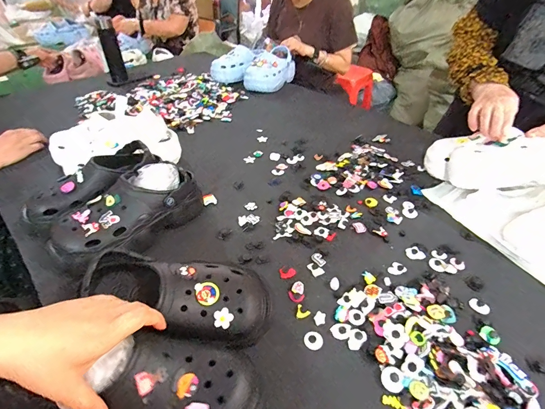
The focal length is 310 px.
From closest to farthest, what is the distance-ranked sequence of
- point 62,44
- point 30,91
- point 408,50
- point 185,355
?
point 185,355 → point 30,91 → point 62,44 → point 408,50

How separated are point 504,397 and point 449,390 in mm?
61

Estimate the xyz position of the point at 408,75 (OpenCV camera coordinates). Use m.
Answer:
(1.033, -0.980, 2.378)

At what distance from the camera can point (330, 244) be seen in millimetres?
584

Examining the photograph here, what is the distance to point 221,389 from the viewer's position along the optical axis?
322mm

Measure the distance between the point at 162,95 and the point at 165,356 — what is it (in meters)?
0.964

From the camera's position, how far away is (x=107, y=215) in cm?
51.9

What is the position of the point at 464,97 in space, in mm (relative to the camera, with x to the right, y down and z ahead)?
(439, -246, 717)

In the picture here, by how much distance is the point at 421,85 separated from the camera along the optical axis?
7.562ft

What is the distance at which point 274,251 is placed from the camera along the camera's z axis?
1.880 ft

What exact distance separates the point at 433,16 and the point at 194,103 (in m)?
2.000

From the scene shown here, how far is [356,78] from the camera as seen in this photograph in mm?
2106

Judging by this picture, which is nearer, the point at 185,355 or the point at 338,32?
the point at 185,355

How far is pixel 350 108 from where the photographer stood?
3.543ft

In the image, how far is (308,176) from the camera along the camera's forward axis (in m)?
0.745

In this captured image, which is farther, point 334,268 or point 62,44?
point 62,44

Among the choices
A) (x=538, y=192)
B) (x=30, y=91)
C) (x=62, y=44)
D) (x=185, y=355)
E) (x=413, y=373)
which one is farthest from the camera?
(x=62, y=44)

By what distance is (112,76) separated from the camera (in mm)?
1215

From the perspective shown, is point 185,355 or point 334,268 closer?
point 185,355

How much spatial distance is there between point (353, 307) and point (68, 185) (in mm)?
534

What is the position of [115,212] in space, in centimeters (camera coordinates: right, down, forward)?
(-26.3, 1.3, 52.4)

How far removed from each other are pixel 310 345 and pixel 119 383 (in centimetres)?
24.0

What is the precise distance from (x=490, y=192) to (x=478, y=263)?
0.575 ft
